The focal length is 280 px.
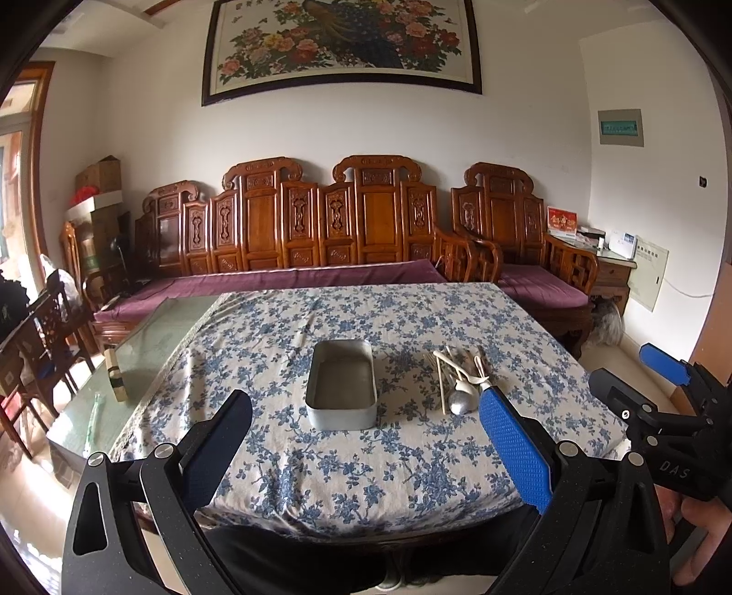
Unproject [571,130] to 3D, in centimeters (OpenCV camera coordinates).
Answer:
(156.9, -137.9, 136.8)

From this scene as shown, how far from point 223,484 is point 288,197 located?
153.9cm

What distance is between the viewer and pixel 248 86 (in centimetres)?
122.1

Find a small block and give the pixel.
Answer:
[115,380]

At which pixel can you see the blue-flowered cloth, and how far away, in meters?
(375, 462), 0.393 meters

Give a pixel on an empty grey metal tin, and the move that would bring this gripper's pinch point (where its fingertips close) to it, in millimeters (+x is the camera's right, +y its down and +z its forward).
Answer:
[341, 385], offset (-49, 115, 428)

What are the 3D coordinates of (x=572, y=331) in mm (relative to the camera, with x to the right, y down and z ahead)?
(1118, 108, 1225)

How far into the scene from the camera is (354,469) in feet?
1.256

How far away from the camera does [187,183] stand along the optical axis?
144.1cm

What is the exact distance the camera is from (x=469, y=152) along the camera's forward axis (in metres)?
1.489

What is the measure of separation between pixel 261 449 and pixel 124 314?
52.69 inches

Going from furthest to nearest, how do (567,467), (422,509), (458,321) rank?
(458,321) > (422,509) > (567,467)

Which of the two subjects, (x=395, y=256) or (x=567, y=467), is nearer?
(x=567, y=467)

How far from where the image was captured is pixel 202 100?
1.215 meters

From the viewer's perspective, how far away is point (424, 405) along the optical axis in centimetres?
50.3

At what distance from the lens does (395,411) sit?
1.622 ft

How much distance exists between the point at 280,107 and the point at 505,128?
144.8cm

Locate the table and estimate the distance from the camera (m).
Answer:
(151, 348), 0.655 m

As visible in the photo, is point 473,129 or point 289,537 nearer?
point 289,537

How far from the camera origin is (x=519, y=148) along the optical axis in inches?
57.54

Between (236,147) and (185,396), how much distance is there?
5.186 feet
